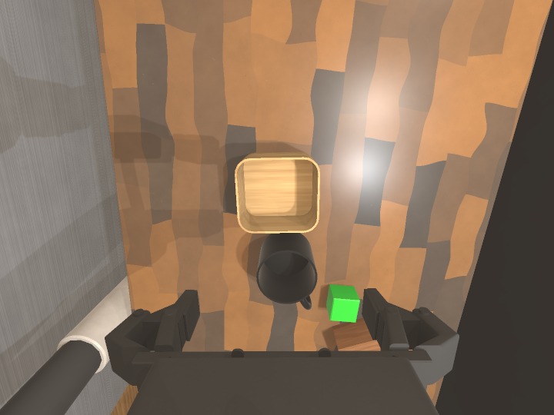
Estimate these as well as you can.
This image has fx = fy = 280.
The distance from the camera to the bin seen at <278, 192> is 426 mm.
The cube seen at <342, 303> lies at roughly 436 mm from the camera.
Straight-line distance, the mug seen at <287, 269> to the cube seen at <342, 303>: 101 mm.
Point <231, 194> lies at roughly 431 mm from the camera.
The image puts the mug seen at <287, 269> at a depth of 463 mm.
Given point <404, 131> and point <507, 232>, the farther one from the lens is point <507, 232>.
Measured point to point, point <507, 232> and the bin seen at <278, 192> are 585 mm apart.
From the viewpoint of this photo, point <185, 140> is 408 mm away.
